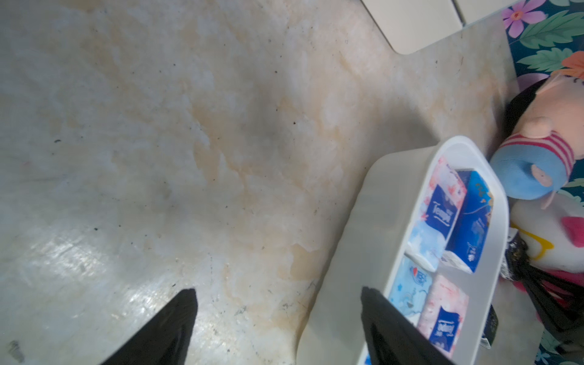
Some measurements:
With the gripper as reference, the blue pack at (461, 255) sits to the right.
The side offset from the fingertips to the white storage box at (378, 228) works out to 0.072 m right.
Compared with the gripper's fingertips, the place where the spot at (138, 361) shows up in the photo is lower.
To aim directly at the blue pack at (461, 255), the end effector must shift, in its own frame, down.
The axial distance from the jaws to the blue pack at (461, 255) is 0.064 m.
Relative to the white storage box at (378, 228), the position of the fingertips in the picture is lower.
